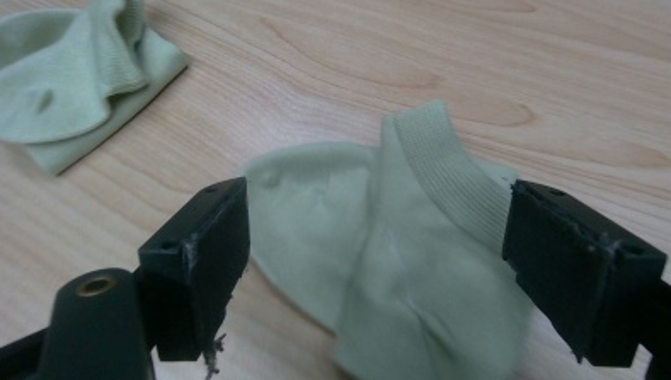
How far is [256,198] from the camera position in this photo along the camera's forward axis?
0.134m

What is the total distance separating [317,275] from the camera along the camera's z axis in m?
0.116

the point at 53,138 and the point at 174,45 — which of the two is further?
the point at 174,45

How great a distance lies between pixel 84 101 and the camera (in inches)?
6.27

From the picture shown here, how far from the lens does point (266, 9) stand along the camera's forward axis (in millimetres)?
196

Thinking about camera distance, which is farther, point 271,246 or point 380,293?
point 271,246

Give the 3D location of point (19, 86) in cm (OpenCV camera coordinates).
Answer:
(-13.7, -4.5, 16.1)

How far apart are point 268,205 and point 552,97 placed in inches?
5.00

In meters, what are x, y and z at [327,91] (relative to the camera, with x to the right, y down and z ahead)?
(-0.003, -0.045, 0.168)

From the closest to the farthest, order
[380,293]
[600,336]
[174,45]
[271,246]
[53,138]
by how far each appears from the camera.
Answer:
[600,336]
[380,293]
[271,246]
[53,138]
[174,45]

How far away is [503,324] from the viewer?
0.097 m

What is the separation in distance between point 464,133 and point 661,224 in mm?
75

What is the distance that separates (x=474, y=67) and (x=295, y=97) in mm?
83

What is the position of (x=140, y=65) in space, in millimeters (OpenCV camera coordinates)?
(-90, -58, 171)

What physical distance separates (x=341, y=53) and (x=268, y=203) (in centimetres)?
8.8

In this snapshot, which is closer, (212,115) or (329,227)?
(329,227)

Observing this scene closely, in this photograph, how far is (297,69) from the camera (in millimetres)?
175

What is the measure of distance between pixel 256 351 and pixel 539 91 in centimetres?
15.3

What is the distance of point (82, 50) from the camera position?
0.167 meters

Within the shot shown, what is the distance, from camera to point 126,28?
0.170 m

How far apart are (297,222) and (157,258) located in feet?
0.211

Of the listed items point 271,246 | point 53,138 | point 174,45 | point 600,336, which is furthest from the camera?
point 174,45

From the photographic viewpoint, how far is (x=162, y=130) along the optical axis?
16.6 cm
